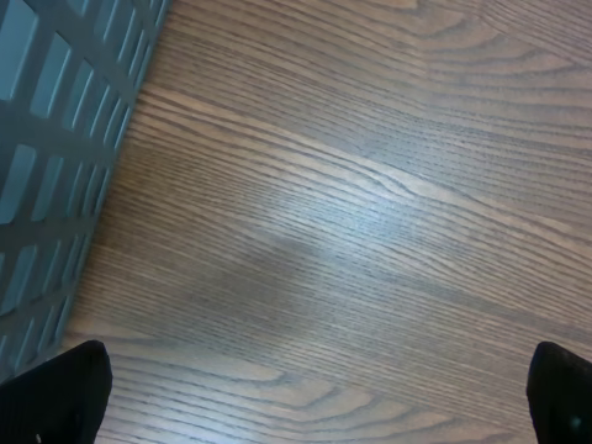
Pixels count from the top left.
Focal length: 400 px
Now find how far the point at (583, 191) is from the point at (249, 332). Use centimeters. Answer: 27.4
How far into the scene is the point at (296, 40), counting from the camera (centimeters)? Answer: 28.1
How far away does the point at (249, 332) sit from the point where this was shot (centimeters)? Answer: 28.3
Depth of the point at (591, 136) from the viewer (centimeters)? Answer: 29.6
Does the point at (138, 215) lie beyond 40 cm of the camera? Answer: no
